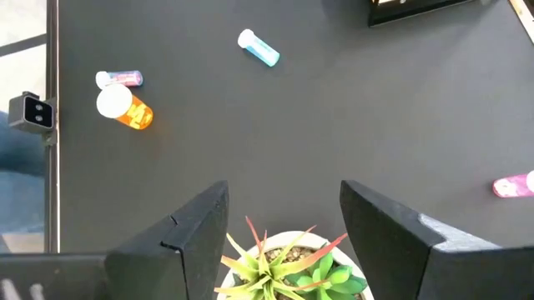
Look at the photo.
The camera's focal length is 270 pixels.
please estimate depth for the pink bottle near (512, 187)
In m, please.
~0.303 meters
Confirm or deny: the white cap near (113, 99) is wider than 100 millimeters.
no
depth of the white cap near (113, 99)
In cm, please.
~35.5 centimeters
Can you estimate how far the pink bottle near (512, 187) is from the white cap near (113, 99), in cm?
~49.7 centimeters
